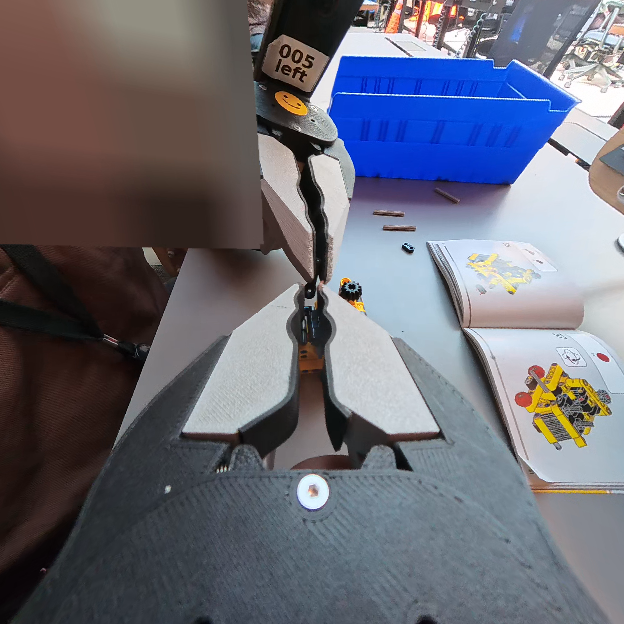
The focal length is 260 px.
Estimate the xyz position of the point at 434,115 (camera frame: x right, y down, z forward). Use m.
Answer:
(0.149, -0.239, 0.319)

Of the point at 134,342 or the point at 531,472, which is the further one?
the point at 134,342

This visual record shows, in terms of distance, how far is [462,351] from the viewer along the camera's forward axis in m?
0.219

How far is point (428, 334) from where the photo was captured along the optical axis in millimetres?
228

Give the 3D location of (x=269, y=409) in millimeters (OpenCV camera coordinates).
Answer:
(-11, 26, 69)

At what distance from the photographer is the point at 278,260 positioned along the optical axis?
11.24 inches

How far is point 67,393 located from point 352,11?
33.2 centimetres

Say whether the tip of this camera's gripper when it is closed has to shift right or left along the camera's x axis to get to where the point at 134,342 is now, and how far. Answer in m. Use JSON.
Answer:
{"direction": "left", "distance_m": 0.181}

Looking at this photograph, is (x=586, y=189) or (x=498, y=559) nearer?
(x=498, y=559)

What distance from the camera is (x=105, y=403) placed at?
238mm

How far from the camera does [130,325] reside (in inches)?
10.49

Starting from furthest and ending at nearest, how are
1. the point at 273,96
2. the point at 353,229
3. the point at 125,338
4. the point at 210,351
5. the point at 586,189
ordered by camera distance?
the point at 586,189 > the point at 353,229 > the point at 125,338 > the point at 273,96 > the point at 210,351

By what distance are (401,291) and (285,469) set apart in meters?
0.184

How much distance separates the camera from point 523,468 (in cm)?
16.4

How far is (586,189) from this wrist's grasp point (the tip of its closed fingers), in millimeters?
488

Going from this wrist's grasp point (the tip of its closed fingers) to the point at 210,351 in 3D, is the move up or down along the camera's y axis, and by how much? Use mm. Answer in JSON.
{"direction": "down", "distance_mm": 27}

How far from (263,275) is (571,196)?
1.452ft

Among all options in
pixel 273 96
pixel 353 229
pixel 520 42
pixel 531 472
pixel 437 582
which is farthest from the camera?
pixel 520 42

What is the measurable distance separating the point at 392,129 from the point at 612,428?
0.365 meters

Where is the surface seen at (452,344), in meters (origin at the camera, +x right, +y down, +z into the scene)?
(0.120, 0.027, 0.223)

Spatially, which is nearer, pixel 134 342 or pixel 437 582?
pixel 437 582

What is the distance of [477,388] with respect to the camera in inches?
7.85

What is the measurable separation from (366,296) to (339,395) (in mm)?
190

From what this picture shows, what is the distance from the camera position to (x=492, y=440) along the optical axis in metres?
0.063

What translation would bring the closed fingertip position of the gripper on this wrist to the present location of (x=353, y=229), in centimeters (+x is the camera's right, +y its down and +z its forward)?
(5.1, -8.6, 16.6)

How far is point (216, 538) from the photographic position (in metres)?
0.044

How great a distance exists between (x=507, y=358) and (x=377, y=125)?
0.313 m
